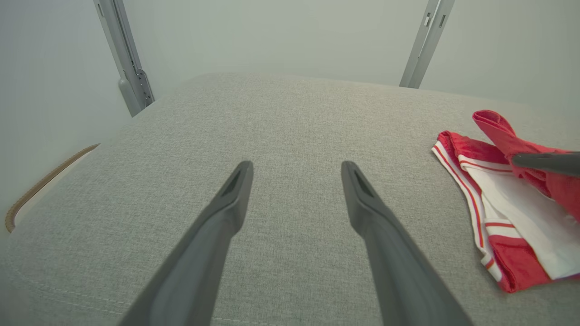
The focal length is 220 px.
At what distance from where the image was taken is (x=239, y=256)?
18.4 centimetres

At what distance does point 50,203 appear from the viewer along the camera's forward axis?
0.697 feet

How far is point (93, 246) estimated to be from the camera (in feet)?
0.596

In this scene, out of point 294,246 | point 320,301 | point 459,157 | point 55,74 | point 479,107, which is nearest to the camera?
point 320,301

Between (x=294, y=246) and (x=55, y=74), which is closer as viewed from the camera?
(x=294, y=246)

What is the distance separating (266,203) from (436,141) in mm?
250

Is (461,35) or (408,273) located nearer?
(408,273)

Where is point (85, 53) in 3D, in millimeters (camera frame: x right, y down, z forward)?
(-553, -278, 573)

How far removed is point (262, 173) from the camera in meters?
0.243

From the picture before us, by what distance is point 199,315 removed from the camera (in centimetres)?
5.9

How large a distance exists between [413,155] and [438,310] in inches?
10.15

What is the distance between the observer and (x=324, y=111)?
349 millimetres

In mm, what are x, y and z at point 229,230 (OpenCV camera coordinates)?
(-21, 26, 76)

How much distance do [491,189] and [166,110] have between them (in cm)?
44.8

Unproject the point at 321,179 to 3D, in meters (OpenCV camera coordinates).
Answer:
(0.035, 0.026, 0.241)

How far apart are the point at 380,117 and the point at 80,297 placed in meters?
0.393

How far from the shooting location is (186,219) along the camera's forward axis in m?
0.203

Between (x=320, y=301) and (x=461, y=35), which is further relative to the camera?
(x=461, y=35)

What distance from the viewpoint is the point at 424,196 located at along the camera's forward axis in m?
0.231

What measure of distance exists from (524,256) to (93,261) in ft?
1.177

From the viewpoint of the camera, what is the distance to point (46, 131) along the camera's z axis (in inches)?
19.10

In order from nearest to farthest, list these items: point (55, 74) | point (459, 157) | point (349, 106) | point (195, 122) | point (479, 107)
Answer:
point (459, 157) → point (195, 122) → point (349, 106) → point (479, 107) → point (55, 74)

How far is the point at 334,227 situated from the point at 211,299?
155 mm
